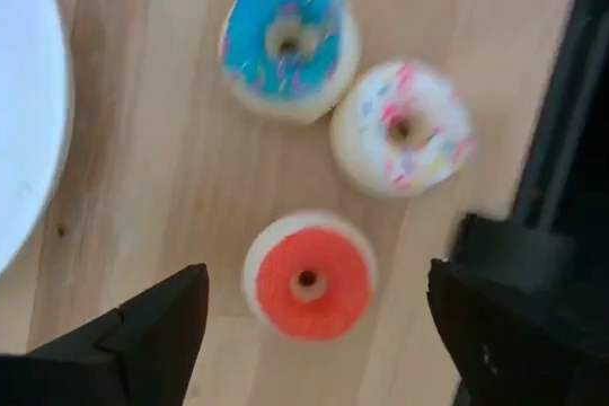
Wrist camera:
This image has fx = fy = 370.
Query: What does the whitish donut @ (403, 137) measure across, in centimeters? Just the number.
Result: 4.7
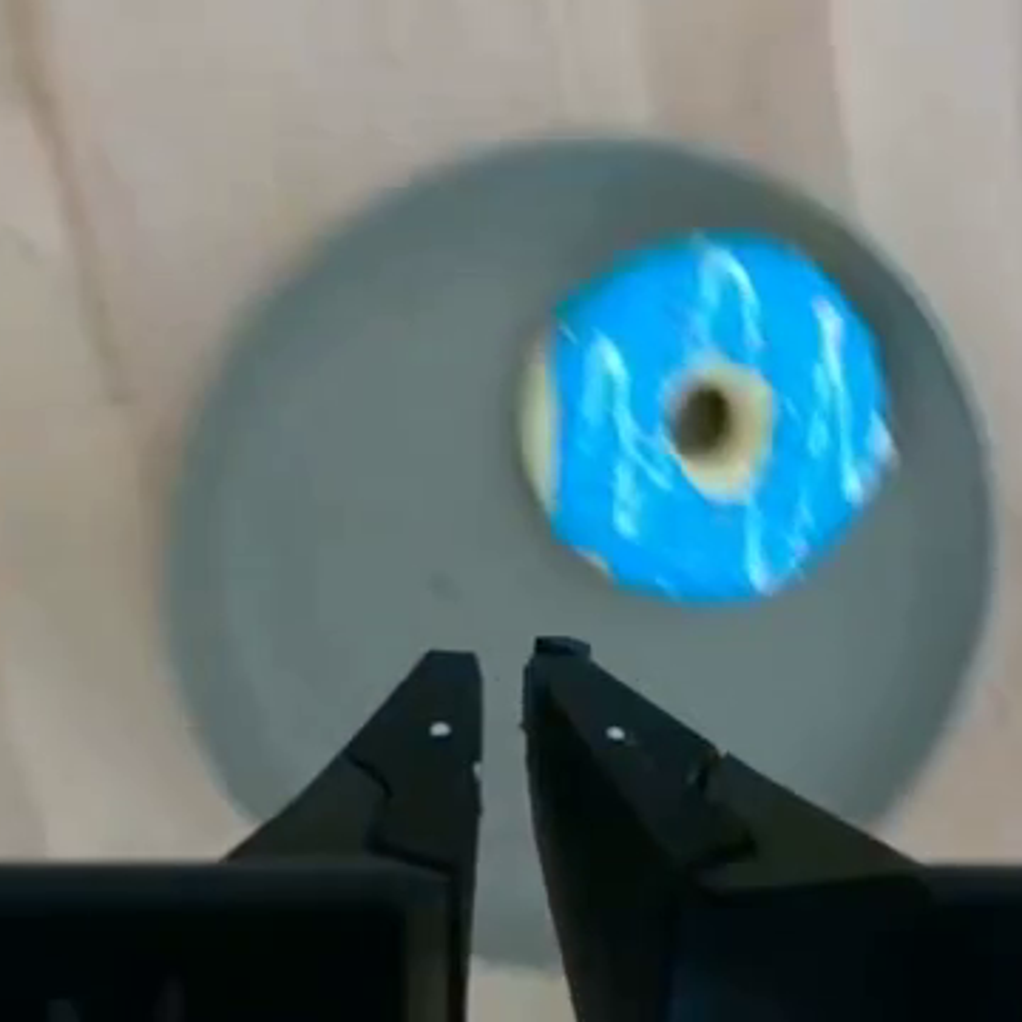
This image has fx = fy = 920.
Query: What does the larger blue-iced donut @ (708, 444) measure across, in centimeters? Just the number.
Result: 8.8
